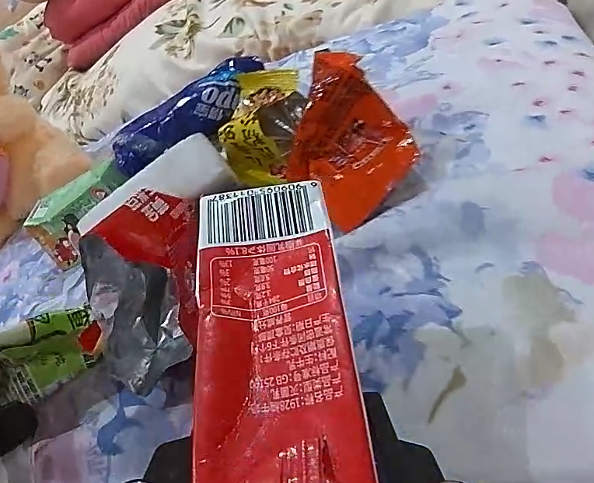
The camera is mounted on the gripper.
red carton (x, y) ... (x=270, y=361)
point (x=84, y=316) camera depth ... 204 millimeters
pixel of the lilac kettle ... no lilac kettle visible
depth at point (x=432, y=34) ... 322 millimeters
